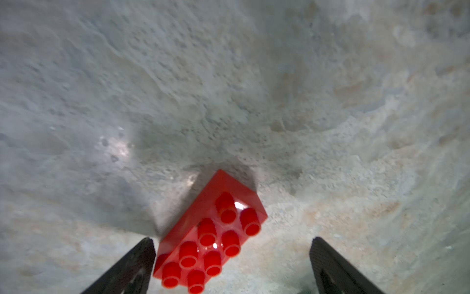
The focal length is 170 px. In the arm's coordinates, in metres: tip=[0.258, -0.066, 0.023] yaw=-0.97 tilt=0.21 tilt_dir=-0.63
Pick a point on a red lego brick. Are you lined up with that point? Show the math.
Red lego brick: pixel (210, 234)
Going straight down, the gripper lands at: (232, 243)
Offset right in the image ≈ -0.012 m
Offset up in the image ≈ 0.019 m
Image right, in the arm's axes = (cos(yaw), sin(yaw)) = (cos(-0.97), sin(-0.97)) = (0.565, -0.825)
Image up, in the arm's axes = (-sin(yaw), cos(yaw)) = (0.825, 0.565)
Move = offset right × image right + offset up × image up = -0.012 × (0.565, -0.825) + 0.019 × (0.825, 0.565) = (0.009, 0.021) m
Goal = tip + move = (0.258, -0.066) + (0.009, 0.021) = (0.267, -0.045) m
Length of the move = √(0.009² + 0.021²) = 0.023 m
Lined up (within 0.02 m)? 0.023 ≥ 0.02, so no
